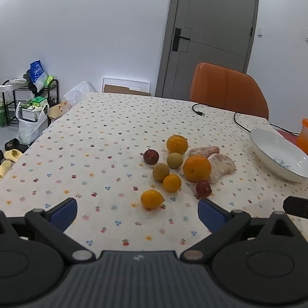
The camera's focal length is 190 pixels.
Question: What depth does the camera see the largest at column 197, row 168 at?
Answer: Approximately 27 cm.

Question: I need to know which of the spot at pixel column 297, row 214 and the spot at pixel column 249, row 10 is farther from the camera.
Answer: Looks like the spot at pixel column 249, row 10.

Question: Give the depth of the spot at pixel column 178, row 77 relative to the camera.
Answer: Maybe 172 cm.

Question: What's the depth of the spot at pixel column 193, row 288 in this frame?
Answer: It's about 4 cm away.

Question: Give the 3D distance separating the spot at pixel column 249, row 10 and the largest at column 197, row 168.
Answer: That's roughly 201 cm.

